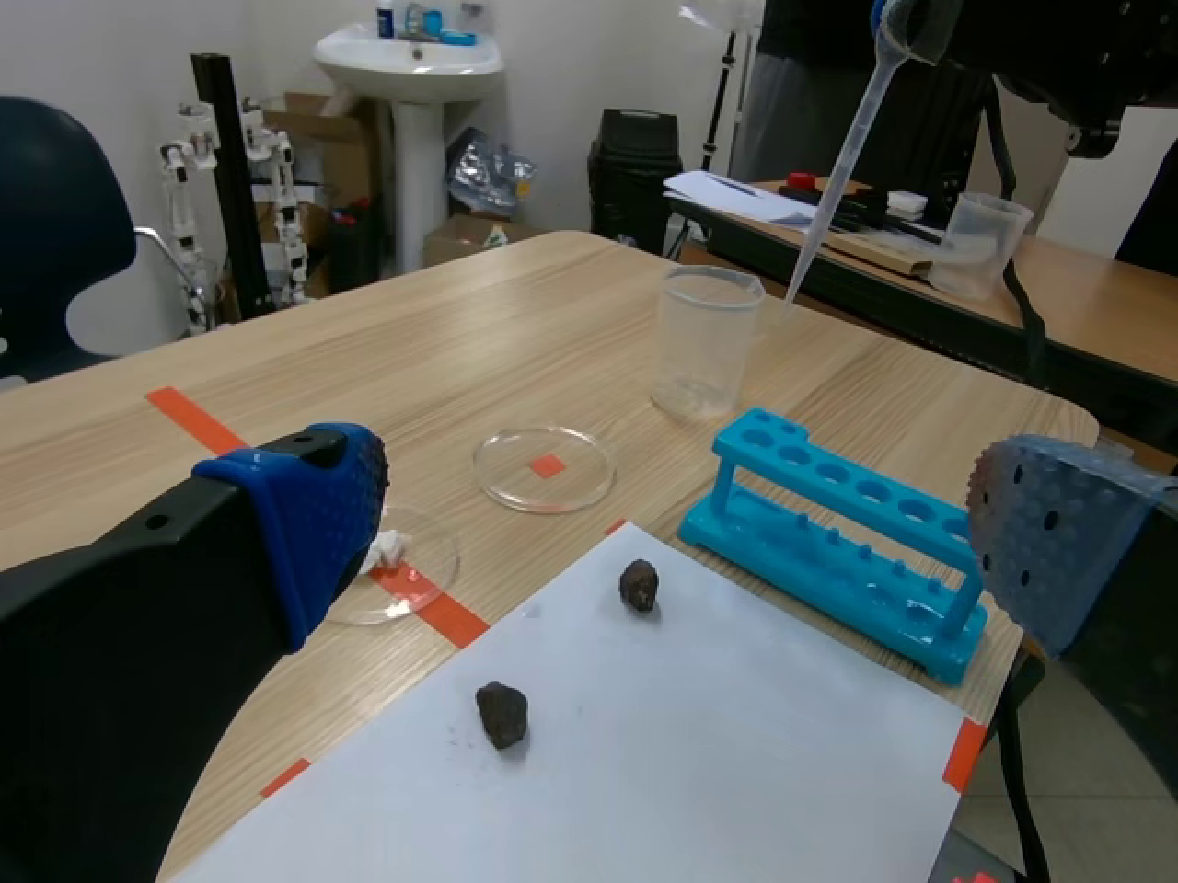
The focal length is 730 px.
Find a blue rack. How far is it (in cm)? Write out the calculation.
Location: (934, 624)
Opposite edges: (720, 469), (985, 614)
Size in the image = sqrt((985 - 720)^2 + (614 - 469)^2) = 302 px
True size ≈ 16.0 cm
Depth = focal length * true size / size in the image = 730 * 16.0 / 302 = 38.7 cm
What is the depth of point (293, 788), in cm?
27.9
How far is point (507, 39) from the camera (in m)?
2.301
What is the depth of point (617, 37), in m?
2.424
